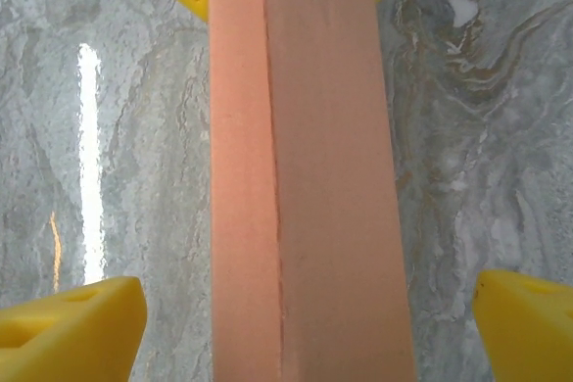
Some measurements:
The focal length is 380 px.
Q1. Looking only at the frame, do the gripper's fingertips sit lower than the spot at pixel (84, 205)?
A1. yes

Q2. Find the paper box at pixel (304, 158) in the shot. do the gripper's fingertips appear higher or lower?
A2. lower

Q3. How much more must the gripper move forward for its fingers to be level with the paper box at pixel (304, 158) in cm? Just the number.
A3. 0.5

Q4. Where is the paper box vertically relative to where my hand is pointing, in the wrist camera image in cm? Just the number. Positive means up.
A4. 3.4

